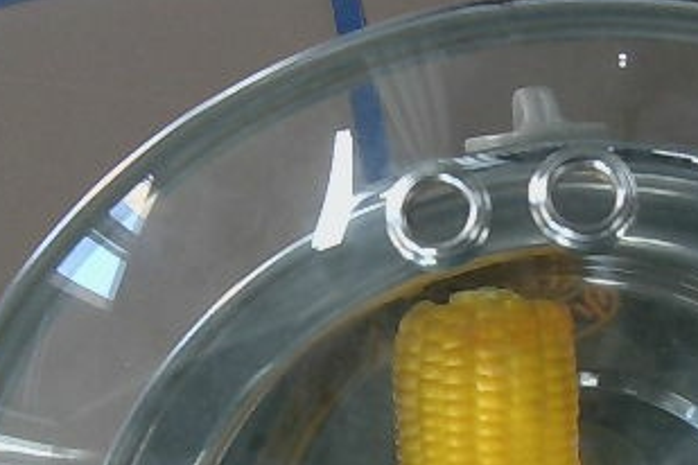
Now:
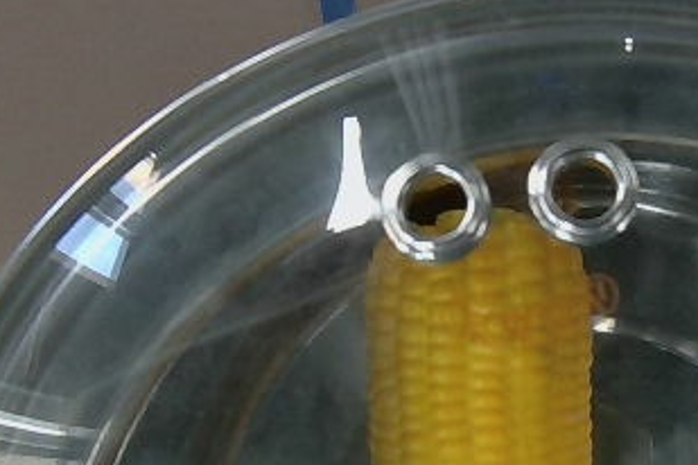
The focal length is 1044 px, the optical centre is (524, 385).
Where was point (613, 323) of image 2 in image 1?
[595, 378]
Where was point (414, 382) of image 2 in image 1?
[433, 430]
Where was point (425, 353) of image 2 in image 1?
[442, 407]
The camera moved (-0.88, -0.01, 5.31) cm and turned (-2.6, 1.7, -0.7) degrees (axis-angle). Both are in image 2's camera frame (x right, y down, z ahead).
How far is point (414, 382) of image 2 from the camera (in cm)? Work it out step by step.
Match in image 1: (433, 430)
Lens distortion: small
Corrected for the turn = (433, 430) rotated by (2.6, -1.7, 0.7) degrees = (402, 381)
Shift in x = 402 - 414 = -12 px
Pixels from centre = 402 - 524 = -122 px
Depth = (focal length · move right - pixels from centre · move ahead) / shift = (1044 · (-0.88) - (-122) · 5.31) / (-12) = (-918.72 - (-647.82)) / (-12) = -270.9 / (-12) = 22.6 cm
